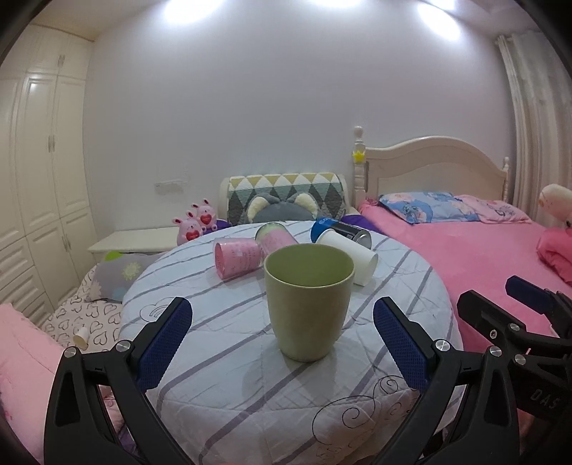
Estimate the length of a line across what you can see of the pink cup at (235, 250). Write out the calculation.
Physical span ~ 6.0 cm
Opposite edges: (231, 238), (242, 273)
Apparent span = sqrt((242 - 231)**2 + (273 - 238)**2) = 37 px
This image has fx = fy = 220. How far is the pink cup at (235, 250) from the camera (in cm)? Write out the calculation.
Distance = focal length * physical span / apparent span = 220 * 6.0 / 37 = 35.7 cm
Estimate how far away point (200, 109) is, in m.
1.20
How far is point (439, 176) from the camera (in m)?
1.29
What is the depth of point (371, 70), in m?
1.06
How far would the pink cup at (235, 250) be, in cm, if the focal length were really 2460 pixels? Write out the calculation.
Distance = focal length * physical span / apparent span = 2460 * 6.0 / 37 = 398.9 cm
